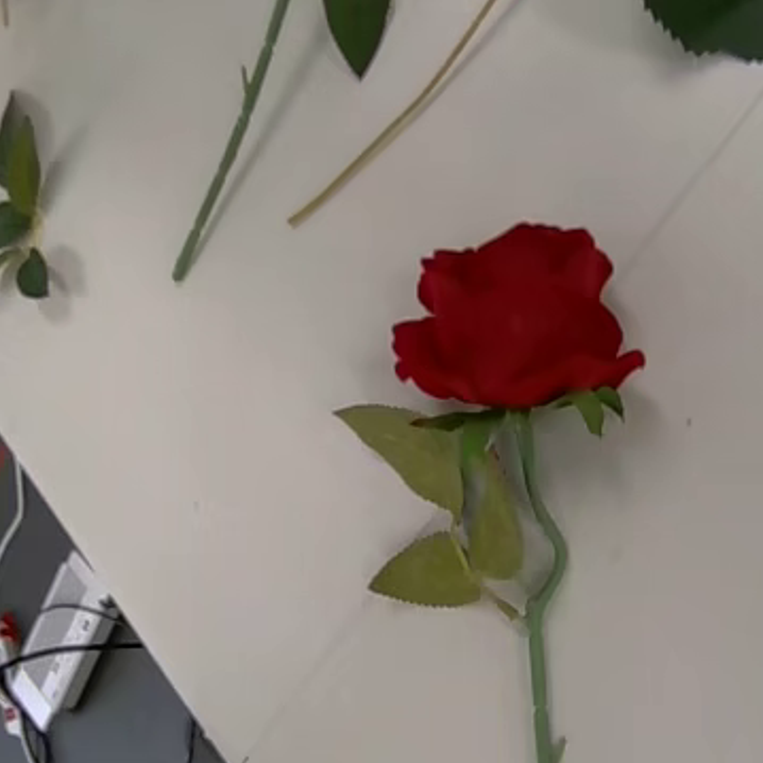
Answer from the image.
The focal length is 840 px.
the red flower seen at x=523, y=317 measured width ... 7.8 cm.
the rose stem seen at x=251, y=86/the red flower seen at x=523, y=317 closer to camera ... The red flower.
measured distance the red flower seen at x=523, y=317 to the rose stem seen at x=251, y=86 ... 23.0 cm.
